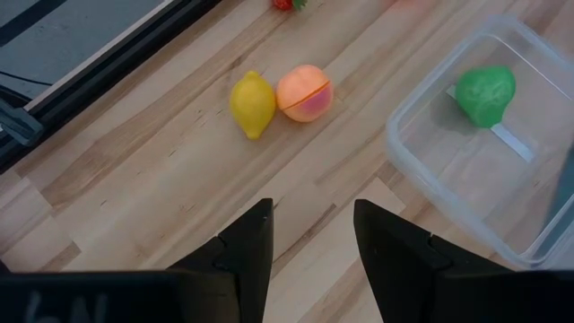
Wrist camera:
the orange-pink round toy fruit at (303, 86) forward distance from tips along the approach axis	7 in.
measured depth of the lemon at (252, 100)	10 in.
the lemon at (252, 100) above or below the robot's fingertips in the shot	Above.
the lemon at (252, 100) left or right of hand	Left.
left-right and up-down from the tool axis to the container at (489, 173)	8 in right; 2 in down.
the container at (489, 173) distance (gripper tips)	11 in.
